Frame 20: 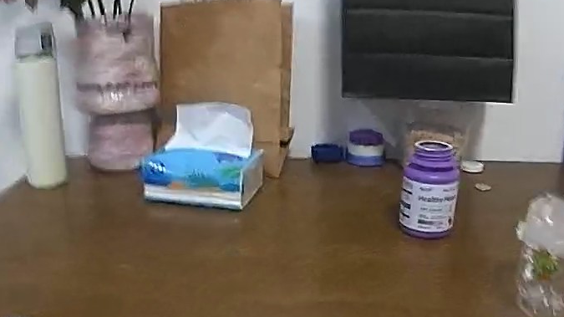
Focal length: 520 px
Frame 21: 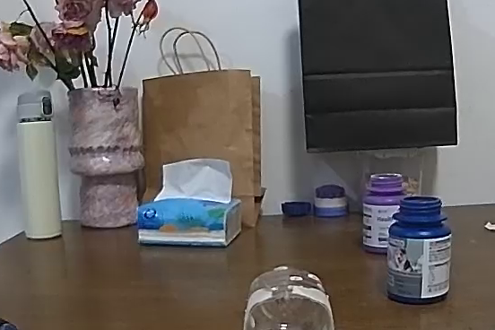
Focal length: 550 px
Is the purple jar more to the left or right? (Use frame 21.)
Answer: right
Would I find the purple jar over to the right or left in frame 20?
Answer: right
